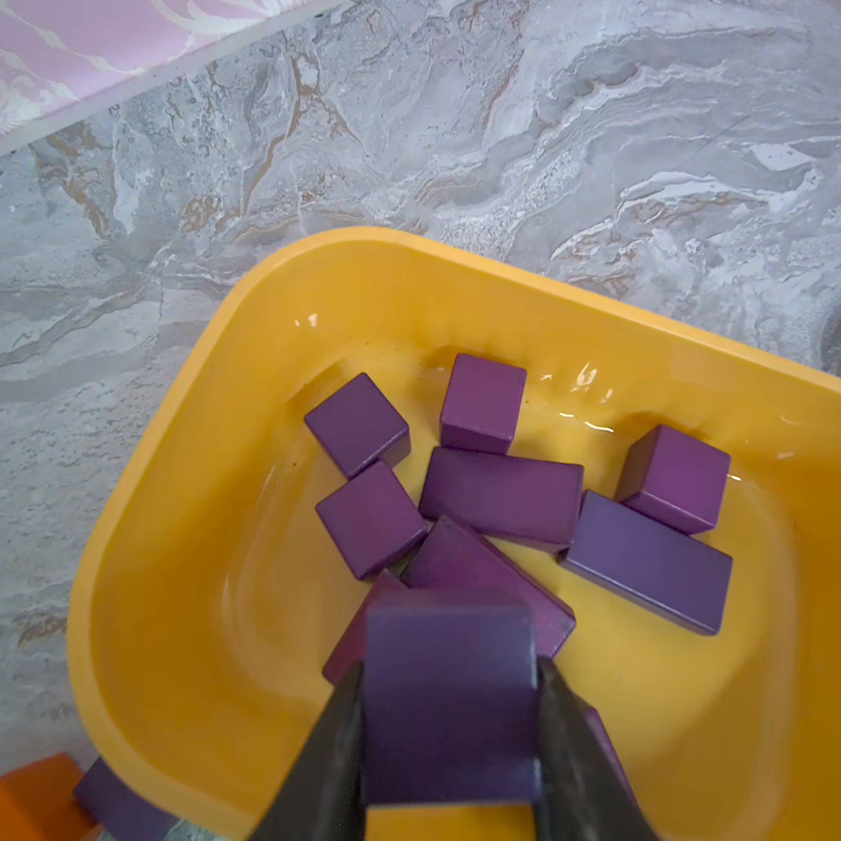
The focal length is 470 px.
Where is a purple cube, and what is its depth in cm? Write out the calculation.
Location: (450, 673)
Endpoints: (363, 697), (537, 696)
Apparent span = sqrt((537 - 363)^2 + (697 - 696)^2) = 174 px
Actual span: about 3.0 cm
Distance = focal length * actual span / apparent span = 470 * 3.0 / 174 = 8.1 cm
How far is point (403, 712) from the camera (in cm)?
8.0
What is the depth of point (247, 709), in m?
0.155
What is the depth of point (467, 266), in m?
0.162
